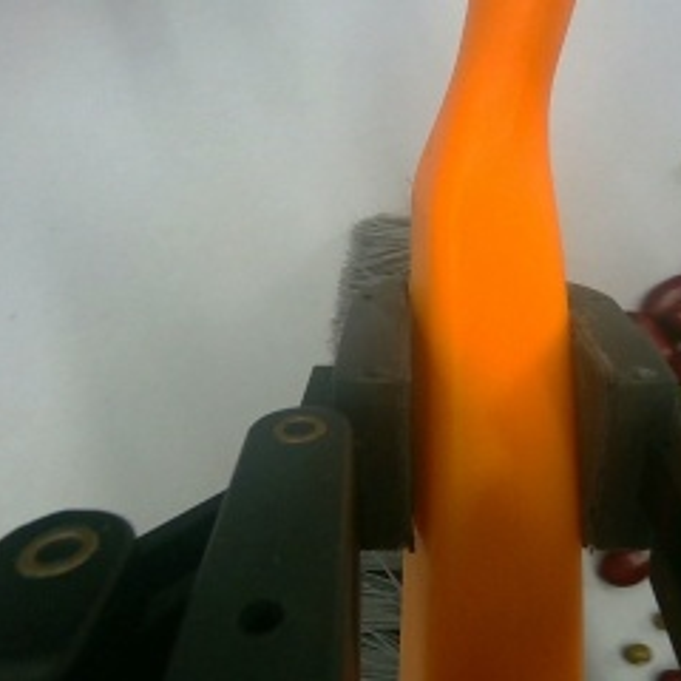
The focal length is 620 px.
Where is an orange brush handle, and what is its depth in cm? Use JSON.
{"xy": [489, 628], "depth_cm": 7.3}
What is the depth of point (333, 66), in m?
0.17
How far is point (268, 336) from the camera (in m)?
0.15
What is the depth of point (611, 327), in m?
0.09
